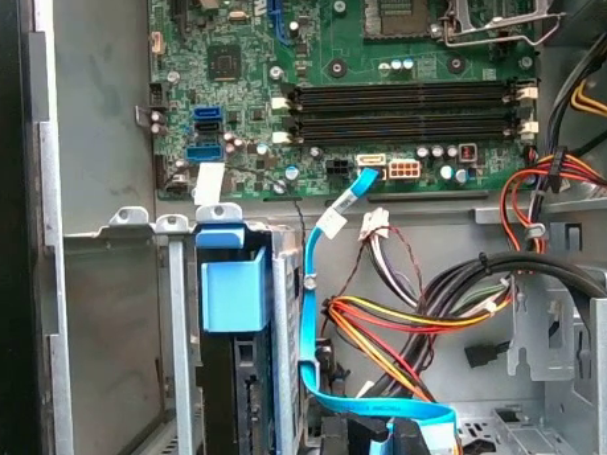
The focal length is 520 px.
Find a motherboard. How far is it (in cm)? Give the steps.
Pixel: (312, 64)
Edge pixels: (151, 57), (534, 57)
Size in pixels = 534 − 151 = 383 px
Real size ≈ 24.5 cm
Depth = focal length × real size / size in pixels = 520 × 24.5 / 383 = 33.3 cm
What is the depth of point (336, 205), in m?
0.281
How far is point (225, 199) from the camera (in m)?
0.336
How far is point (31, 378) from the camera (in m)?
0.181
